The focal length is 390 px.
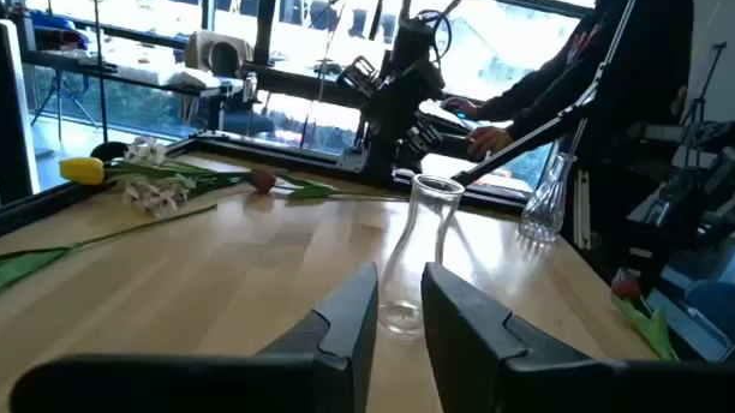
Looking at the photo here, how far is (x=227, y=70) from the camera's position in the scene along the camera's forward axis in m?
3.051

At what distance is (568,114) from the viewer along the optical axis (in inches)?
27.74

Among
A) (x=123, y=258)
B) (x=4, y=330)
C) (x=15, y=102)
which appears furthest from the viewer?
(x=15, y=102)

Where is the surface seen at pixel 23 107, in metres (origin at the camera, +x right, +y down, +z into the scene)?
(-1.563, -0.450, 1.744)

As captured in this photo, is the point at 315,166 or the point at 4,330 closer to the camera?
the point at 4,330

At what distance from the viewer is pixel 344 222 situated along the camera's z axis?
1.920 ft

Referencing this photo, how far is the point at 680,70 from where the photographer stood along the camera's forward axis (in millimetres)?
684

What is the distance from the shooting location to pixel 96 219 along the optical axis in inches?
17.66

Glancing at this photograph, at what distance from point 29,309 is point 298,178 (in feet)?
1.423

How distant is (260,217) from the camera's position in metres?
0.541

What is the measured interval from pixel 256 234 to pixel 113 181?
0.710ft

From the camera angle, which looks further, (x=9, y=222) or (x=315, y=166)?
(x=315, y=166)

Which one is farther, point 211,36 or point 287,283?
point 211,36

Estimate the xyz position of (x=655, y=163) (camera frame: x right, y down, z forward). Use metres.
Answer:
(0.549, -0.081, 0.740)

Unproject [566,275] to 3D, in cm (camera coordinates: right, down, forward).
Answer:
(29.1, 10.1, 56.7)

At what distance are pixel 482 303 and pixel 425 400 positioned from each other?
26.4cm

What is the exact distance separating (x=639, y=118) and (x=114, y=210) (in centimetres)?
86.9

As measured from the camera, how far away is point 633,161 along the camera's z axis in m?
0.748

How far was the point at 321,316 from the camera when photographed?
0.236 feet

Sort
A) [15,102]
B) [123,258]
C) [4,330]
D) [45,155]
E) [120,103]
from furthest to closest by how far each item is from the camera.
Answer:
[120,103] > [45,155] > [15,102] > [123,258] > [4,330]

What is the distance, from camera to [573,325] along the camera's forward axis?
1.470ft

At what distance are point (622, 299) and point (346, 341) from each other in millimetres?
569

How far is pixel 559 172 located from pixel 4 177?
7.722 ft
